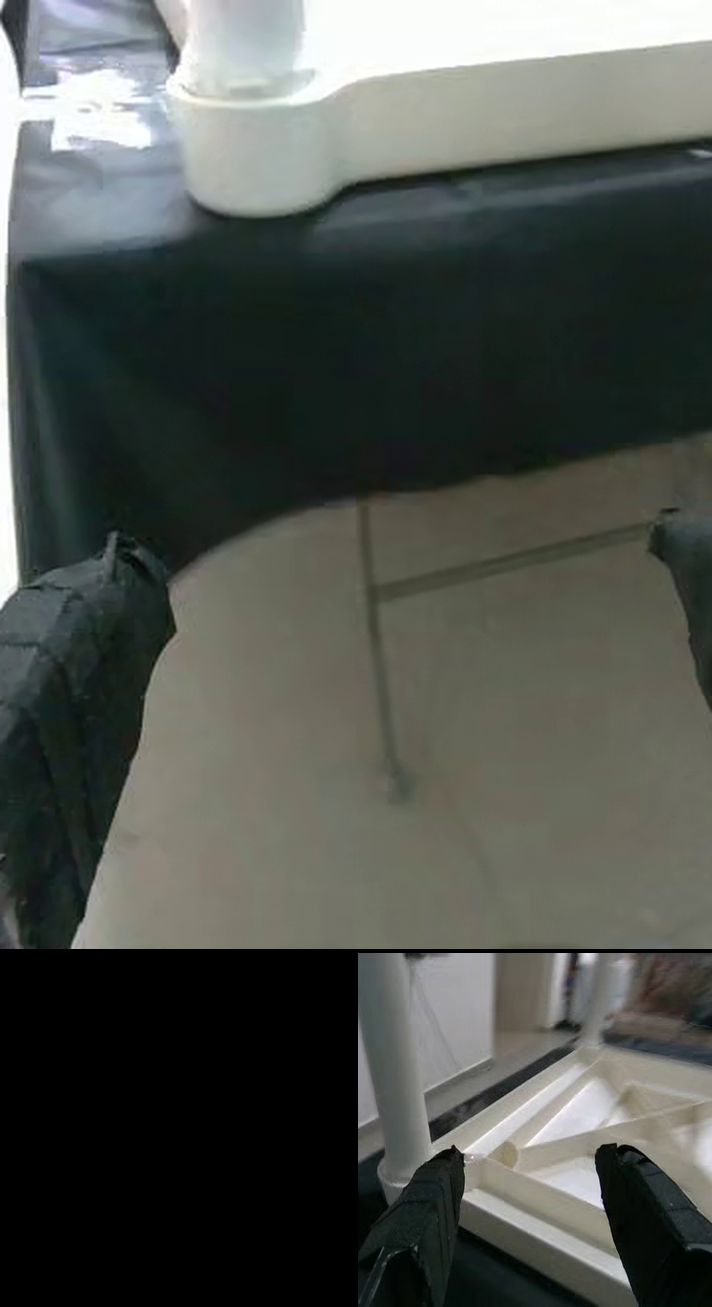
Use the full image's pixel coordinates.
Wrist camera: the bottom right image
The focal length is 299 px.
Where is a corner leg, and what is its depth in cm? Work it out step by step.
Location: (393, 1063)
Endpoints: (371, 1077), (419, 1070)
Size in the image = √((419 - 371)² + (1077 - 1070)²) = 49 px
True size ≈ 3.4 cm
Distance from the camera = focal length × true size / size in the image = 299 × 3.4 / 49 = 20.7 cm
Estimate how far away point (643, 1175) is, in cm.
7.4
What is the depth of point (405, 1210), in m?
0.067
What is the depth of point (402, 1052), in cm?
19.8
